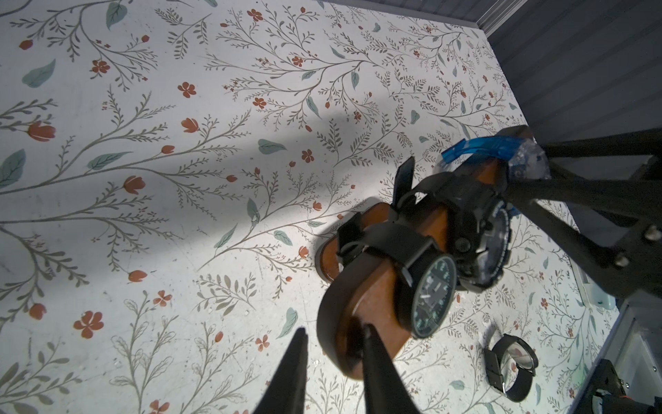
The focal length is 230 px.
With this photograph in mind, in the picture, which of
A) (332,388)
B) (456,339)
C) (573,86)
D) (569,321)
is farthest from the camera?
(573,86)

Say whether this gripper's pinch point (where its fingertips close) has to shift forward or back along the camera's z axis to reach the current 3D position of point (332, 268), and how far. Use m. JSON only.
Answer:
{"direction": "forward", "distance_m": 0.149}

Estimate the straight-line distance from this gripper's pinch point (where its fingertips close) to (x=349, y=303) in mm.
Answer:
20

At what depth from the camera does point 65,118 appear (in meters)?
0.195

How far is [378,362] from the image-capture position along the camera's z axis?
0.072 metres

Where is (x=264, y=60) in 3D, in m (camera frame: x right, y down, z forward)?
(-0.084, -0.173, 0.292)

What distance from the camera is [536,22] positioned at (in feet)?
1.855

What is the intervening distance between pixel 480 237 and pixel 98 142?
296mm

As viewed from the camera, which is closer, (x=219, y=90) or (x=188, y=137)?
(x=188, y=137)

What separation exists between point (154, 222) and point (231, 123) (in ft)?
0.393

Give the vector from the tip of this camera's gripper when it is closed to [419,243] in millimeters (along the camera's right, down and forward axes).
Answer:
(38, -35, 6)

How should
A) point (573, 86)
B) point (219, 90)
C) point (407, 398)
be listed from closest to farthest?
point (407, 398)
point (219, 90)
point (573, 86)

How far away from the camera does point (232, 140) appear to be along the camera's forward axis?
0.250 metres

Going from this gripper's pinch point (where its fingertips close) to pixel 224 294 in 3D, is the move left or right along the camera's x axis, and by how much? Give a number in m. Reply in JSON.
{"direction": "left", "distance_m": 0.096}

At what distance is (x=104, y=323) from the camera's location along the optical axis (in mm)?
174

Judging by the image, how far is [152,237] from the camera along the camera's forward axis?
0.655ft

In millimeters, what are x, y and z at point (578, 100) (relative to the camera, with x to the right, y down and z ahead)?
(570, -229, 534)

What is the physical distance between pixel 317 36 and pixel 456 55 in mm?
344

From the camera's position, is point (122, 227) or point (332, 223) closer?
point (122, 227)

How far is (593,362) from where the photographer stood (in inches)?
16.68

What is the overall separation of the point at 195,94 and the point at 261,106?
6.7 cm

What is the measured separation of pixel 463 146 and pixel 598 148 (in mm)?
75

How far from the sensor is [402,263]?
0.095 m

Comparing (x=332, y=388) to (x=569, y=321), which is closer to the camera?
(x=332, y=388)

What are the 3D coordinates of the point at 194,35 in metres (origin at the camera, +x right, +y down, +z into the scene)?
(-0.154, -0.180, 0.261)

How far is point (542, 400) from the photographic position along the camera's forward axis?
34.7 centimetres

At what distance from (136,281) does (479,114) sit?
0.600 meters
